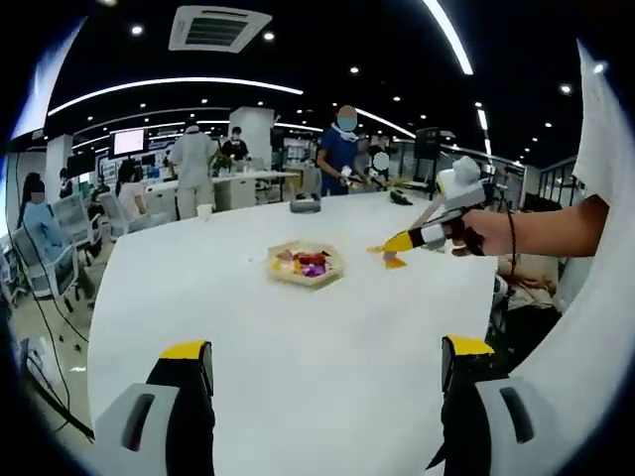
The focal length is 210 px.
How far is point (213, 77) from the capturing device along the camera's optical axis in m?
2.498

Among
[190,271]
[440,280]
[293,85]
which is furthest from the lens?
[293,85]

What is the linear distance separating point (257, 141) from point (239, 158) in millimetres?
1970

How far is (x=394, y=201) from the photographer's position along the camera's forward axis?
158.0 cm

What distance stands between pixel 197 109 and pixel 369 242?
6.306m

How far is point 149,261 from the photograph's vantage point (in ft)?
1.639

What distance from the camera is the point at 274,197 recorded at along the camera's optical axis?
4493 mm

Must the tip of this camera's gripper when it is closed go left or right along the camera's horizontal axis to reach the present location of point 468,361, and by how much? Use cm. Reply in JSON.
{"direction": "right", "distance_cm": 7.0}

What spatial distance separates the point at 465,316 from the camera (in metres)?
0.383

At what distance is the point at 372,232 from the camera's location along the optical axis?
2.832 feet

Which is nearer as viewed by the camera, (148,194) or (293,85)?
(148,194)

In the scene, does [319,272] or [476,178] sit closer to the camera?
[476,178]

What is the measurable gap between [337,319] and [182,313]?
31.9cm

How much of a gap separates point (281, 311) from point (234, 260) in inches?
10.12

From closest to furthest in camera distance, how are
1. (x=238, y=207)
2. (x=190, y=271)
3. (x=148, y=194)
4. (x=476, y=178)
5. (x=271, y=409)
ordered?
(x=271, y=409) < (x=476, y=178) < (x=190, y=271) < (x=148, y=194) < (x=238, y=207)

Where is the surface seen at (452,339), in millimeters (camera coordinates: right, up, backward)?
(73, -54, -93)

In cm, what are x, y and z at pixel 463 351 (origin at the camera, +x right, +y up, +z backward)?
(7.1, -5.4, -7.8)

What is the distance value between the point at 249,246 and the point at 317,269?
0.272m

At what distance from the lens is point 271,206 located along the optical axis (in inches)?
45.71

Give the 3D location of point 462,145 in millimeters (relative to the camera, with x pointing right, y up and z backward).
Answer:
(4499, 3165, -5132)

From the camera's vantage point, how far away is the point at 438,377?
0.250 metres

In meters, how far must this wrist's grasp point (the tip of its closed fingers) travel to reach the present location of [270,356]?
0.225

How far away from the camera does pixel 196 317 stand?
34.1 cm

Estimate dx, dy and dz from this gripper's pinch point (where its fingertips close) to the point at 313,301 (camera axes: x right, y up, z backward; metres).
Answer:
(-0.019, -0.073, -0.308)

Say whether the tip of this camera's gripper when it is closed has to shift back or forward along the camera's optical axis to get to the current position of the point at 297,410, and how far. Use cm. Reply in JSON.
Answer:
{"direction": "forward", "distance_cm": 8.6}

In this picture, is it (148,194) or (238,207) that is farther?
(238,207)

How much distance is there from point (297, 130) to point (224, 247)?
19.752 ft
